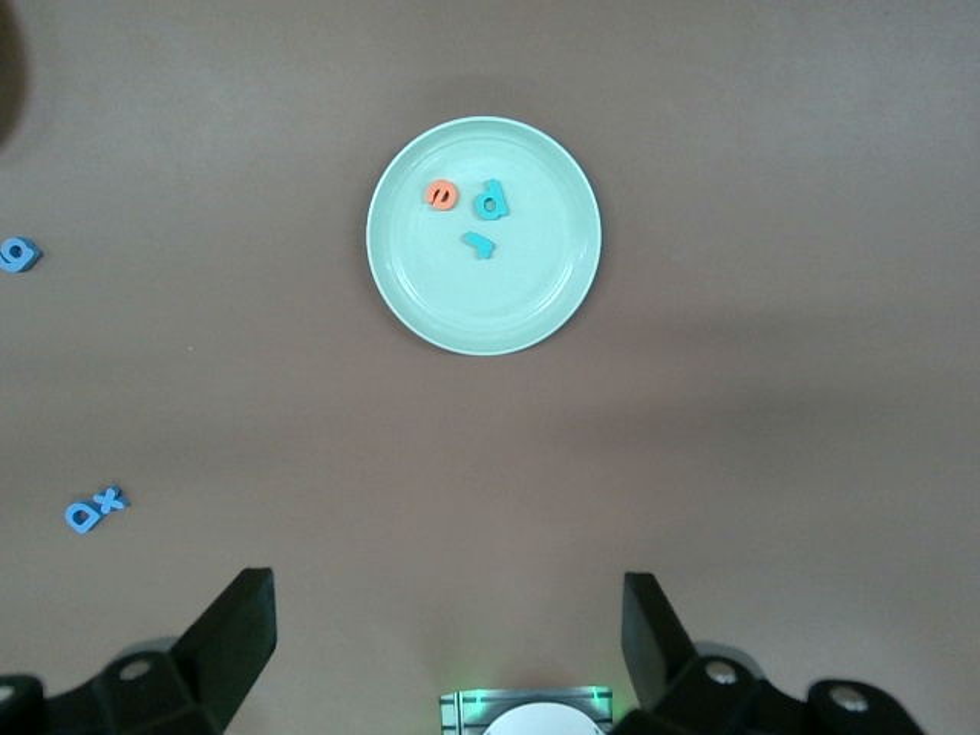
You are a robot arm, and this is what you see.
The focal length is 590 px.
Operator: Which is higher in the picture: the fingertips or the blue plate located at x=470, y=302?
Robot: The blue plate located at x=470, y=302.
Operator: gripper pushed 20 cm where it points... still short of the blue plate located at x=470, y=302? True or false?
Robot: True.
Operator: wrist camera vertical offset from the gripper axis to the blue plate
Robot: Up: 7.7 cm.
